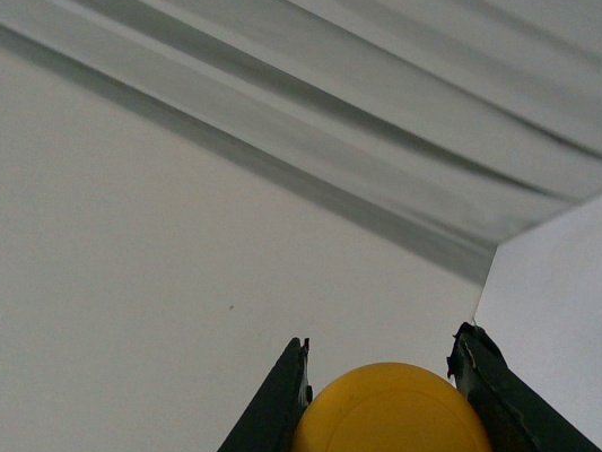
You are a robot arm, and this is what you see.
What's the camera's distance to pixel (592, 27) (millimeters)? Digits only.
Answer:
383
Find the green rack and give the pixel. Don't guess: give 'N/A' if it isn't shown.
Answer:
N/A
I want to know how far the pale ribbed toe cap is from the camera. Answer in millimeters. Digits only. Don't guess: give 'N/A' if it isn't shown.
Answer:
N/A
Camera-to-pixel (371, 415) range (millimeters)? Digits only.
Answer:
74
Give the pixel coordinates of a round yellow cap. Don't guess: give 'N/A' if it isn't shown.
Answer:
(392, 442)
